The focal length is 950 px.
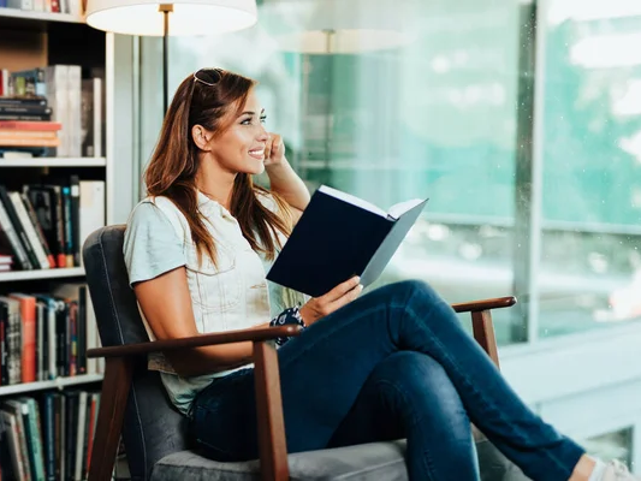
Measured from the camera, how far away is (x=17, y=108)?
2624mm

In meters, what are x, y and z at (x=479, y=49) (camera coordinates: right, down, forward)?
(0.43, -0.52, 2.59)

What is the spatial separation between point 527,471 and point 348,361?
1.20 ft

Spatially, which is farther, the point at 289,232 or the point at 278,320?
the point at 289,232

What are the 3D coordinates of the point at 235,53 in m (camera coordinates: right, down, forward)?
(-0.26, -0.56, 2.86)

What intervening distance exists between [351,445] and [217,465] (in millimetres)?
251

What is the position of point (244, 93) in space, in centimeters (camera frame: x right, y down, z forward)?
(-16, -31, 202)

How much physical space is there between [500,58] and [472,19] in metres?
0.13

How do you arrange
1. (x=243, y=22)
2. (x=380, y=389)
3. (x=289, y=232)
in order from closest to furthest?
(x=380, y=389), (x=289, y=232), (x=243, y=22)

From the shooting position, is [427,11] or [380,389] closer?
[380,389]

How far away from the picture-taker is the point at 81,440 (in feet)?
9.11

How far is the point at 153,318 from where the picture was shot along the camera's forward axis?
183cm

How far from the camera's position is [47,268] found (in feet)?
8.90

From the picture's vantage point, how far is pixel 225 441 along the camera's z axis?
1.80 metres

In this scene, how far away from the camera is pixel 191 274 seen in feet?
6.28

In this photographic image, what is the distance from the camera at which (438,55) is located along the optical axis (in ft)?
8.47

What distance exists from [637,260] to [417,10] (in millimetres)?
903

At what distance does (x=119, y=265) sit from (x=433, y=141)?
1.02m

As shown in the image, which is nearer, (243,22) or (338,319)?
(338,319)

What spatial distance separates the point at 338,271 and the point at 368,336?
0.14 m

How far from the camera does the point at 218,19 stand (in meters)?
2.64

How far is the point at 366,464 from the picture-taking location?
1.62 metres

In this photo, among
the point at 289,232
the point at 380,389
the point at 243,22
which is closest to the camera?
the point at 380,389
